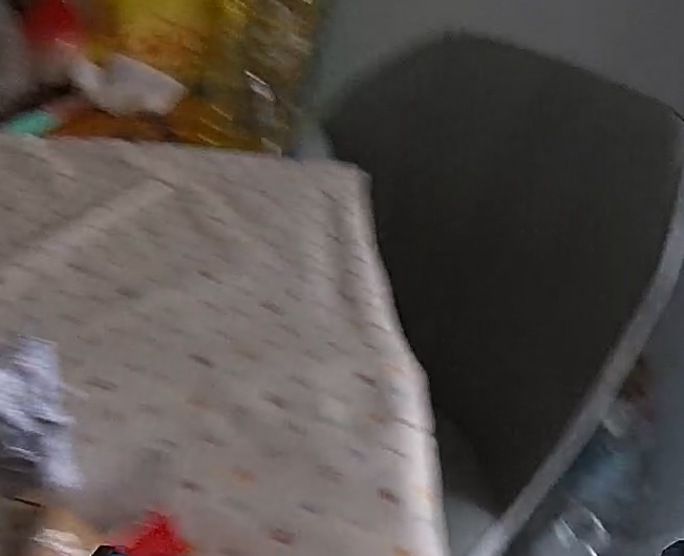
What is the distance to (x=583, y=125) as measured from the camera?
711 mm

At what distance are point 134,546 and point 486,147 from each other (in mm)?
673

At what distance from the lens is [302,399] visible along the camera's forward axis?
1.072ft

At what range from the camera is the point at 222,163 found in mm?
587

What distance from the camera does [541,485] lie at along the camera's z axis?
2.180ft

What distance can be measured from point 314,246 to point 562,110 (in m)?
0.42

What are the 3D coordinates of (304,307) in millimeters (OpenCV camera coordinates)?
(-23, 19, 406)

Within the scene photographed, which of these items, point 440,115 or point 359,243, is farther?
point 440,115

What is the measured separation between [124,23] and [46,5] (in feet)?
0.35

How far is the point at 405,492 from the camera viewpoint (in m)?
0.28

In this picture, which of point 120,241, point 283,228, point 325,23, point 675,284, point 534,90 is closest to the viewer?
point 120,241

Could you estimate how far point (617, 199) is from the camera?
64.6 centimetres

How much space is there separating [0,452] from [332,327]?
8.51 inches

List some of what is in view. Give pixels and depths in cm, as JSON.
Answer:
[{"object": "dotted tablecloth", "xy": [226, 369], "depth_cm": 33.6}, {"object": "crumpled paper ball", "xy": [15, 418], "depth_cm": 21.5}, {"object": "red scrap", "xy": [154, 537], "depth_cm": 20.8}]

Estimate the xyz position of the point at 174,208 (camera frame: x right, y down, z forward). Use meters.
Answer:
(-0.132, -0.057, 0.499)

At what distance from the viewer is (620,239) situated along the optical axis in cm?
62.8

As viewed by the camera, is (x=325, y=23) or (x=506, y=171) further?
(x=325, y=23)

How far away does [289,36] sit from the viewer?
0.59 metres
